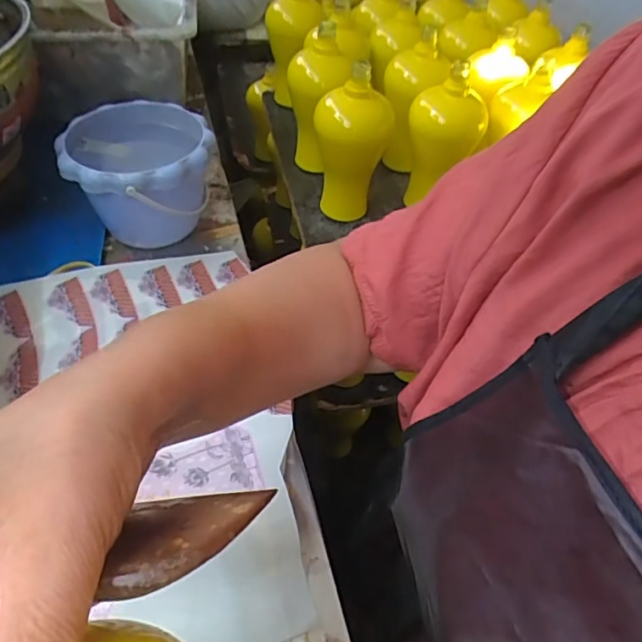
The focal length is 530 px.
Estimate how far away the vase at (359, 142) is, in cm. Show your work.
Endpoints: (354, 63), (365, 214)
Actual span ≈ 21.4 cm
Apparent span = √((365 - 354)² + (214 - 63)²) = 151 px
Depth = focal length × actual span / apparent span = 530 × 21.4 / 151 = 75.1 cm
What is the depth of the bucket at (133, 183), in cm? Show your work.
Endpoints: (53, 145), (213, 144)
Actual span ≈ 17.8 cm
Apparent span = √((213 - 53)² + (145 - 144)²) = 160 px
Depth = focal length × actual span / apparent span = 530 × 17.8 / 160 = 59.0 cm
